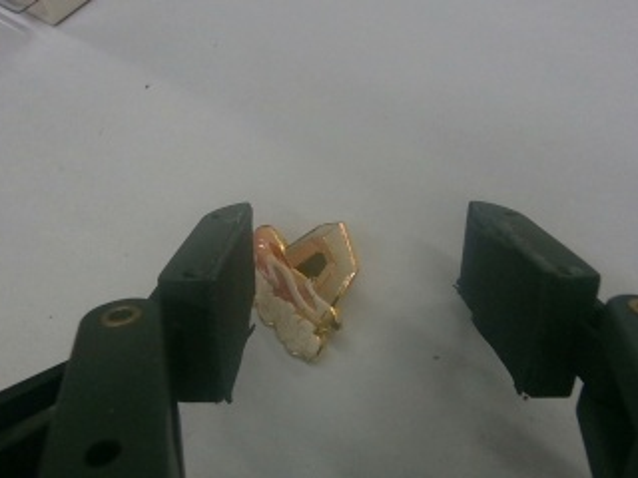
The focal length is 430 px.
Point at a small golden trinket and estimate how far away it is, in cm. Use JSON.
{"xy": [306, 269], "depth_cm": 10.7}
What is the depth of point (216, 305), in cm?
7.3
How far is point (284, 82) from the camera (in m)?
0.152
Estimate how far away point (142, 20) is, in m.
0.174
